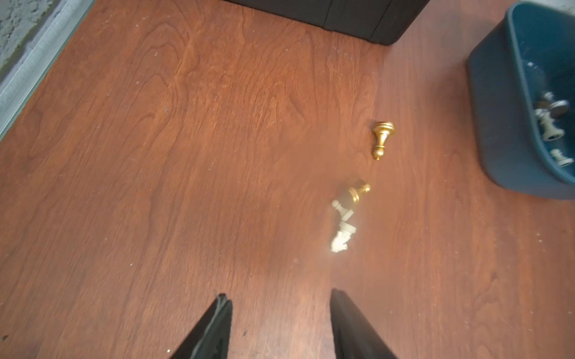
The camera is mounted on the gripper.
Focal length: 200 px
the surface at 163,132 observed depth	22.4 centimeters
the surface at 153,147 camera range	21.8 centimeters
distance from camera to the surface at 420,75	29.6 centimeters
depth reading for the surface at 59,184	19.8 centimeters
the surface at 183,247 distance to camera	19.7 centimeters
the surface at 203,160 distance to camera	22.1 centimeters
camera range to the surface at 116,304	18.0 centimeters
